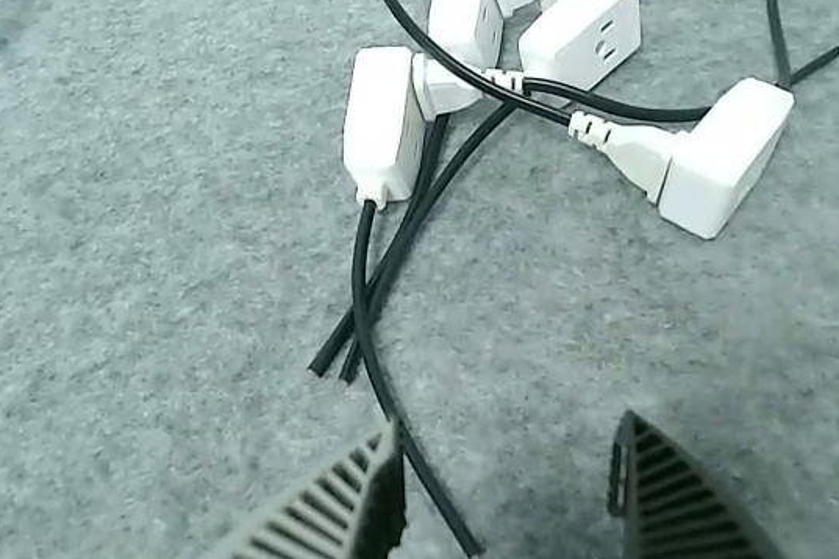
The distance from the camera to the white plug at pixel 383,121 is 0.241 metres.
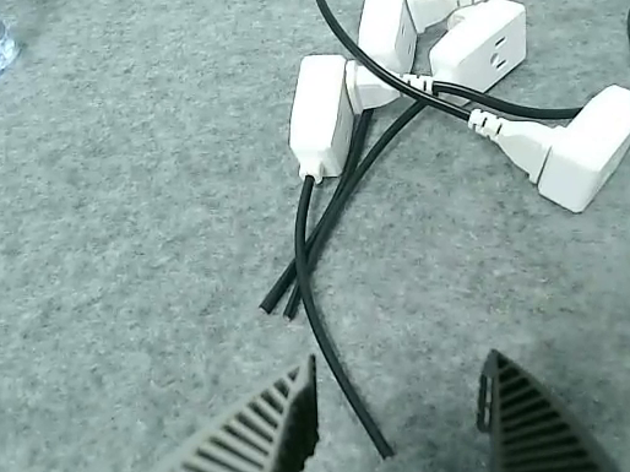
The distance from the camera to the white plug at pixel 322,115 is 0.240 metres.
